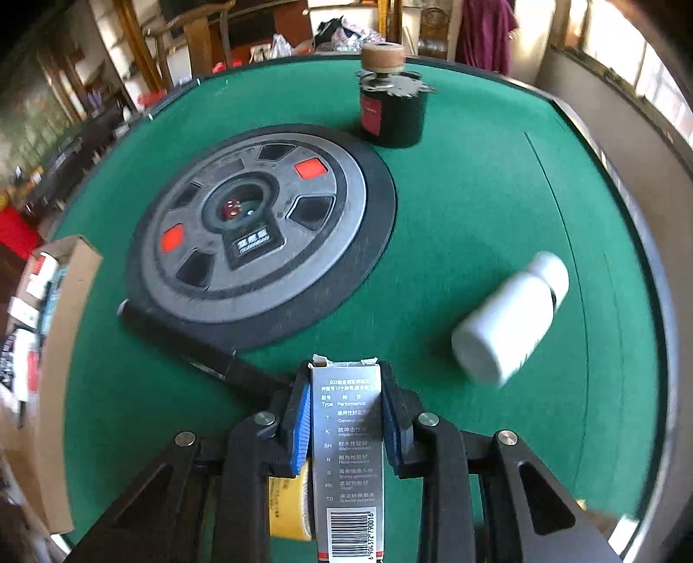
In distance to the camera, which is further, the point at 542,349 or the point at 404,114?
the point at 404,114

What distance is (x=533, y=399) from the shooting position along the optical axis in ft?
0.400

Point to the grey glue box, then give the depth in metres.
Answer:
(348, 437), 0.094 metres

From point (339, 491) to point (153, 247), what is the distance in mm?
230

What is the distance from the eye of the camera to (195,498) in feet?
0.164

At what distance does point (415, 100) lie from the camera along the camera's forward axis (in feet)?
0.542

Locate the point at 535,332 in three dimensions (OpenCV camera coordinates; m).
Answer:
(0.101, 0.017, 0.112)

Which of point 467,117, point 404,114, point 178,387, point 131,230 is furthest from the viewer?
point 467,117

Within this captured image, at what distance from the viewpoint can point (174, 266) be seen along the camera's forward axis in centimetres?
17.8

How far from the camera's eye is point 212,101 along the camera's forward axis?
1.041 ft

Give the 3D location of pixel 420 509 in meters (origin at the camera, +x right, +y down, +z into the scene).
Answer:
(0.042, 0.113, 0.106)

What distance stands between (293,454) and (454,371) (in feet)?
0.333

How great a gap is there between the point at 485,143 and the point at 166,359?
343 millimetres

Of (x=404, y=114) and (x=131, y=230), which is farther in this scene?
(x=131, y=230)

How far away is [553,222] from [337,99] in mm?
277

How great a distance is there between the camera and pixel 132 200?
0.229 meters

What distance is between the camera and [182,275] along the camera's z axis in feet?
0.570

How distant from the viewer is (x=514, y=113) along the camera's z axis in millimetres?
250
